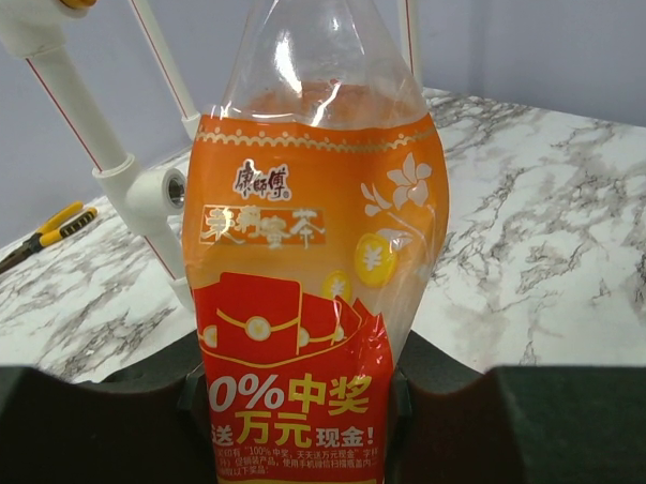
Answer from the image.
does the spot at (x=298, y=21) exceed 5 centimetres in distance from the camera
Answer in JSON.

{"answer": true}

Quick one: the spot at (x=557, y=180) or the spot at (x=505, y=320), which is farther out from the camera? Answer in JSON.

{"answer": "spot at (x=557, y=180)"}

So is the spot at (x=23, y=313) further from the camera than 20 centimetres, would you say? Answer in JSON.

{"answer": true}

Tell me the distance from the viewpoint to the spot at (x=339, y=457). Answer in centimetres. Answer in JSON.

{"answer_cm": 7.6}

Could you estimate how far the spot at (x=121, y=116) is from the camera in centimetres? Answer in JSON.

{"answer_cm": 66.2}

